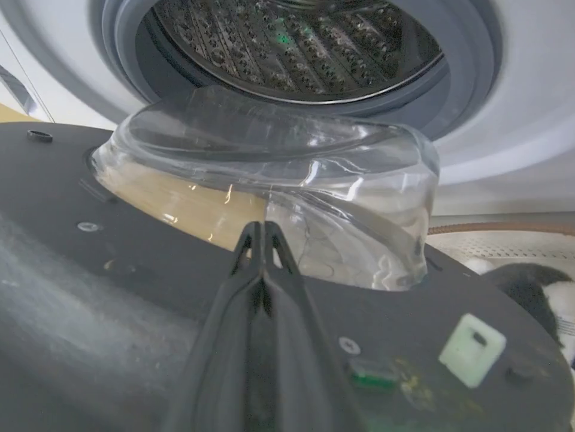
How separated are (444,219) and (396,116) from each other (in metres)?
0.273

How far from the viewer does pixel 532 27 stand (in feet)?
0.556

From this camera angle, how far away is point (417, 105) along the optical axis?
30.3 centimetres

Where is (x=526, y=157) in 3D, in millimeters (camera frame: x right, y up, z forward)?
(222, 54, 289)

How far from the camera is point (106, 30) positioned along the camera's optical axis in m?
0.205

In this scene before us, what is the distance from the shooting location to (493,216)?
17.01 inches

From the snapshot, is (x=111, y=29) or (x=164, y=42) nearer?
(x=111, y=29)

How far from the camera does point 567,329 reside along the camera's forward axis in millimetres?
349

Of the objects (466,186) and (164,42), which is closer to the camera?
(164,42)

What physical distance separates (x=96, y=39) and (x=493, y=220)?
0.502 meters

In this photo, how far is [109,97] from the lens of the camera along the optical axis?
310 mm

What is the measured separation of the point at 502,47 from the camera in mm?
188

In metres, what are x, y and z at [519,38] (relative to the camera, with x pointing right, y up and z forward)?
(0.137, 0.105, 0.179)

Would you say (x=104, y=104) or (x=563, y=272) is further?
(x=563, y=272)

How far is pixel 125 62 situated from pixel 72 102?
0.444 feet

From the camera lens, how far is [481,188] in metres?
0.388

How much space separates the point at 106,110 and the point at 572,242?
1.878 ft
